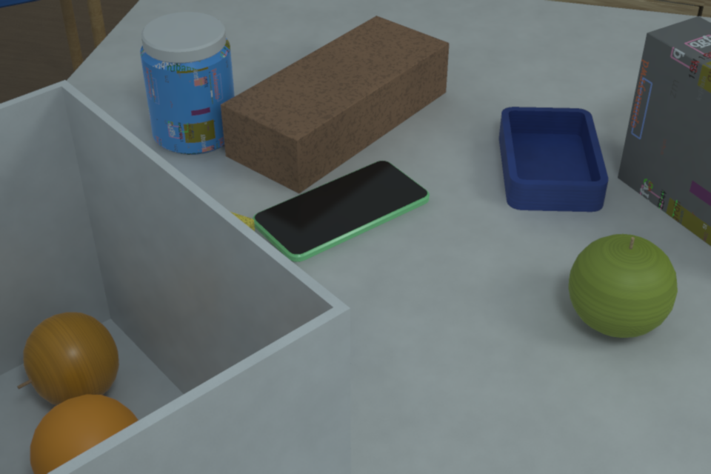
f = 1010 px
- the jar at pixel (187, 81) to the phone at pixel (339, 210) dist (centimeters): 19
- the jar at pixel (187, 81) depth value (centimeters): 95
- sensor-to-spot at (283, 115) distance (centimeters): 95
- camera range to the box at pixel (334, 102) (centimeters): 97
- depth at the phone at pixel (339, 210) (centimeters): 92
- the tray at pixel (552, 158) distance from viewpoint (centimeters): 100
